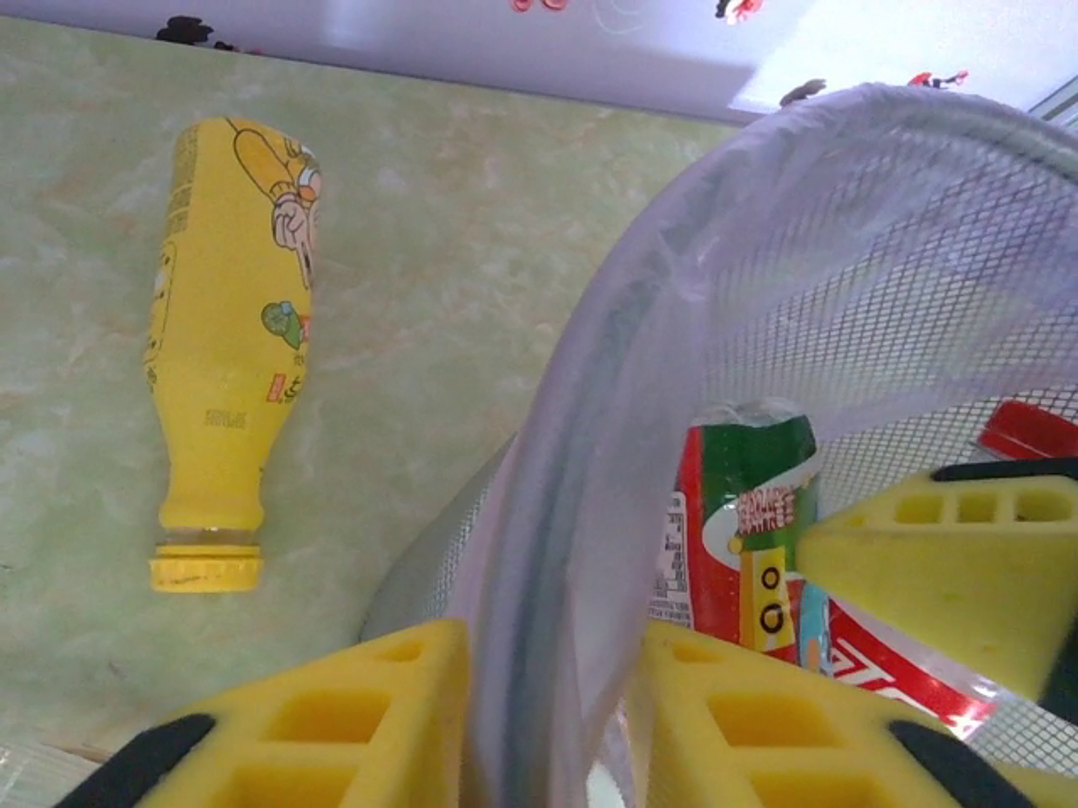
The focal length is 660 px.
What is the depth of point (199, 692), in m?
0.284
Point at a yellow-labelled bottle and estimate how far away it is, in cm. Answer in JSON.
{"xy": [228, 337], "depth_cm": 27.7}
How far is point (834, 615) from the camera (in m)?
0.189
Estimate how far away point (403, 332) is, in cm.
38.0
